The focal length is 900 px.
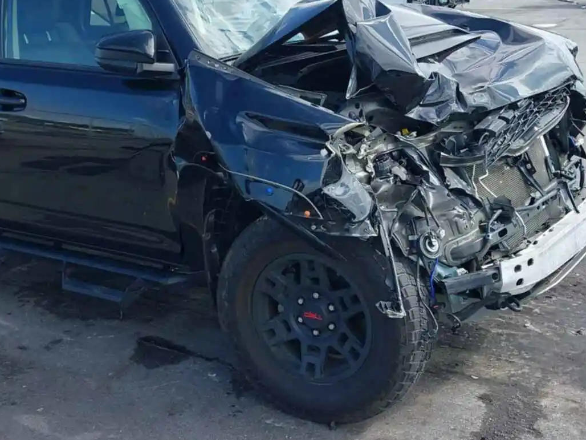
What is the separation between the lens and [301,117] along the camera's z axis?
3385 millimetres

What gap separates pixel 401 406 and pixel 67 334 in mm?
1855

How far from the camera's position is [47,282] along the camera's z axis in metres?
5.46

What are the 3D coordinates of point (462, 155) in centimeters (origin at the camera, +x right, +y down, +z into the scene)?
(70, -27, 380)

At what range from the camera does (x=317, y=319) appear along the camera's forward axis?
368 centimetres

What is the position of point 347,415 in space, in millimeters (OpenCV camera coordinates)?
(215, 788, 3697)

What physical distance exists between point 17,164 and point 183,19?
120cm

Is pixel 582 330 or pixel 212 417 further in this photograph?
pixel 582 330

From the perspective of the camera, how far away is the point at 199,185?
3842mm

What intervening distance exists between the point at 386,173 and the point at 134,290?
146 centimetres

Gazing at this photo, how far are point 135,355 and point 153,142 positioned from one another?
3.78 ft

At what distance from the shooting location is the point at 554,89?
4.29m

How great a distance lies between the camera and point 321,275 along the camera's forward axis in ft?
11.9

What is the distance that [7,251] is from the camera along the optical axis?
488 centimetres

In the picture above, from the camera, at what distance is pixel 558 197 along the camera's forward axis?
4.44m

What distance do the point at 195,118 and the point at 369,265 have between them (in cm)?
92

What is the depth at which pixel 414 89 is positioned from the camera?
3.55 meters

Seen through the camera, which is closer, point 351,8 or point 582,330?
point 351,8

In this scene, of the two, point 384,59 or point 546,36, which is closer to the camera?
point 384,59

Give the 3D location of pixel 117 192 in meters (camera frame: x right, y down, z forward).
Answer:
(-0.83, -0.13, 4.16)

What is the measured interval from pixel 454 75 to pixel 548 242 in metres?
0.82
